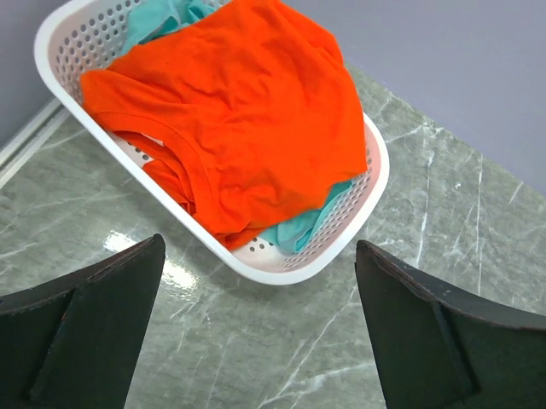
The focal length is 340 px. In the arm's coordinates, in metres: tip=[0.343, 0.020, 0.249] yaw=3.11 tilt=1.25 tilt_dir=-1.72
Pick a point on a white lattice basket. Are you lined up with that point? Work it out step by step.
White lattice basket: pixel (80, 38)
Spot straight below the gripper: (195, 293)
Gap right in the image ~ -0.146 m
Gap up in the image ~ 0.242 m
Image right, in the arm's axes = (cos(yaw), sin(yaw)) = (cos(3.11), sin(3.11)) = (-1.000, 0.032)
Image up, in the arm's axes = (-sin(yaw), cos(yaw)) = (-0.032, -1.000)
Move = gap right * image right + gap up * image up = -0.146 * (-1.000, 0.032) + 0.242 * (-0.032, -1.000) = (0.138, -0.247) m
Goal = tip + move = (0.343, 0.020) + (0.138, -0.247) = (0.481, -0.227) m
Length of the move = sqrt(0.138**2 + (-0.247)**2) = 0.283 m
Lined up (within 0.02 m)? 0.283 >= 0.02, so no
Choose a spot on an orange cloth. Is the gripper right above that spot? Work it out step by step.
Orange cloth: pixel (247, 97)
Spot straight below the gripper: (195, 293)
Gap right in the image ~ 0.031 m
Gap up in the image ~ 0.205 m
Image right, in the arm's axes = (cos(yaw), sin(yaw)) = (cos(3.11), sin(3.11)) = (-1.000, 0.032)
Image up, in the arm's axes = (-sin(yaw), cos(yaw)) = (-0.032, -1.000)
Move = gap right * image right + gap up * image up = 0.031 * (-1.000, 0.032) + 0.205 * (-0.032, -1.000) = (-0.038, -0.204) m
Goal = tip + move = (0.343, 0.020) + (-0.038, -0.204) = (0.305, -0.184) m
Length of the move = sqrt((-0.038)**2 + (-0.204)**2) = 0.208 m
Lined up (within 0.02 m)? 0.208 >= 0.02, so no
